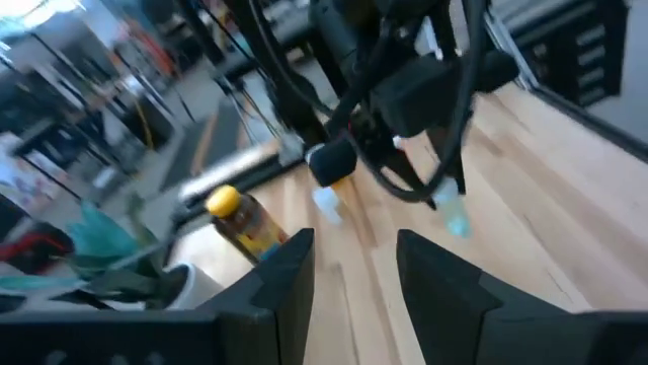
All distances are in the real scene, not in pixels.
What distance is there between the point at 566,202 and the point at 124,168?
4500 millimetres

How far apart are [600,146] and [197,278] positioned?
1.829 feet

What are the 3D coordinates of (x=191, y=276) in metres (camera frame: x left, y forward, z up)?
(0.196, 0.475, -0.132)

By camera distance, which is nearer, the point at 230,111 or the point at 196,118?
the point at 230,111

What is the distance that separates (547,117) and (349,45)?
14.19 inches

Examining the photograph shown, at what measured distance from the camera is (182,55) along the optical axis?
15.029ft

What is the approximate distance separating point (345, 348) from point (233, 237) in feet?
0.696

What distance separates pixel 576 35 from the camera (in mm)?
574

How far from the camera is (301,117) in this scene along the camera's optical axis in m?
0.622

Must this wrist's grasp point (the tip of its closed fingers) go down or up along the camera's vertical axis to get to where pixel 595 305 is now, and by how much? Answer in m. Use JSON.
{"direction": "down", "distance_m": 0.087}

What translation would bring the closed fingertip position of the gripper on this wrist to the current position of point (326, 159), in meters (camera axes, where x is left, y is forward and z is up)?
(0.011, 0.167, 0.041)

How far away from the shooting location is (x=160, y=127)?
405.8 centimetres

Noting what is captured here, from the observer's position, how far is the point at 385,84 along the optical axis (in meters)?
0.243

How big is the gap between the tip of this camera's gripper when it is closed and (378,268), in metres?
0.327

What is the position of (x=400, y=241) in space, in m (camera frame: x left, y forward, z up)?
(-0.023, 0.101, -0.017)

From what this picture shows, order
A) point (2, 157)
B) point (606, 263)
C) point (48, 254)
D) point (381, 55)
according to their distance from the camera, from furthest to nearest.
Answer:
point (2, 157) → point (48, 254) → point (606, 263) → point (381, 55)

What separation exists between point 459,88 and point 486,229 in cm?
22.9

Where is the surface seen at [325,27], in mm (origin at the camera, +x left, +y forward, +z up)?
(1, 268, 129)

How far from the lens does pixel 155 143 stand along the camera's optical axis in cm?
405.3

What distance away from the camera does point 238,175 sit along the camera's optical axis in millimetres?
757

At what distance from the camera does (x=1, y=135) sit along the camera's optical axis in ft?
10.925

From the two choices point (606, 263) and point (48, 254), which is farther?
point (48, 254)

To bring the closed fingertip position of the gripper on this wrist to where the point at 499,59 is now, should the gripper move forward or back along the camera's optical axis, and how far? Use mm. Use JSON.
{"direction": "forward", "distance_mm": 155}

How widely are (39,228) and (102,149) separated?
1.132 m

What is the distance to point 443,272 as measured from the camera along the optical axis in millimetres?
74

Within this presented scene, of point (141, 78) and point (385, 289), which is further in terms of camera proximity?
point (141, 78)

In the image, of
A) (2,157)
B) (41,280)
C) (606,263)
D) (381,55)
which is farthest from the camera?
(2,157)
